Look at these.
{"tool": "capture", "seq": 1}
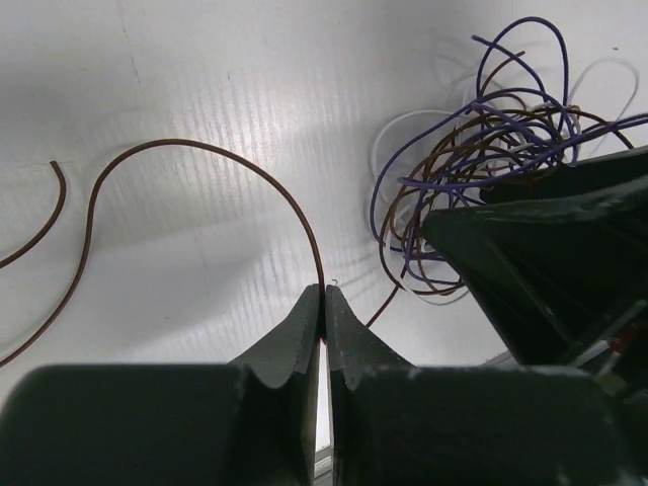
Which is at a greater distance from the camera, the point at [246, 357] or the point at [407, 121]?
point at [407, 121]
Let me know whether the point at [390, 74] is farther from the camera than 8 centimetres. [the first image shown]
yes
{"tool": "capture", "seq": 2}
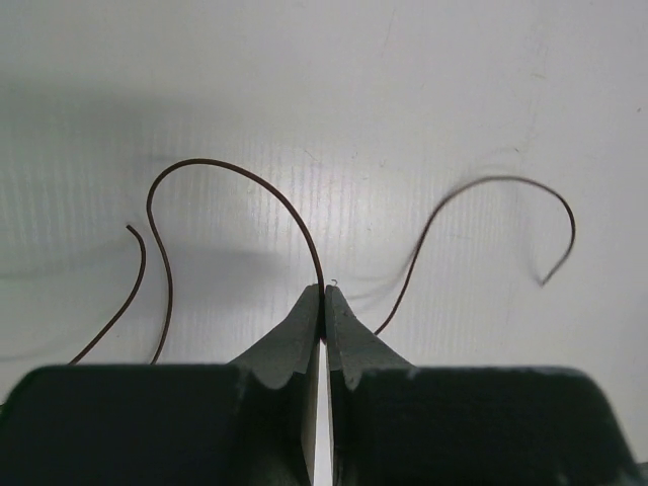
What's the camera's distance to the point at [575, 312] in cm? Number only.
24.5
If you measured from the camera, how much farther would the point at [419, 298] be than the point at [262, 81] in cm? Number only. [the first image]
5.8
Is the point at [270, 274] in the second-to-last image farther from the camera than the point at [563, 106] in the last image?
no
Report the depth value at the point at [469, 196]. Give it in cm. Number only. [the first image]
20.1
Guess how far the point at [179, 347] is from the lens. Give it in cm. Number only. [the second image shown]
18.9
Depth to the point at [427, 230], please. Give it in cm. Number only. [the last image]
21.1
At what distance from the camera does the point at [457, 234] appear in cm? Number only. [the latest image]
21.6
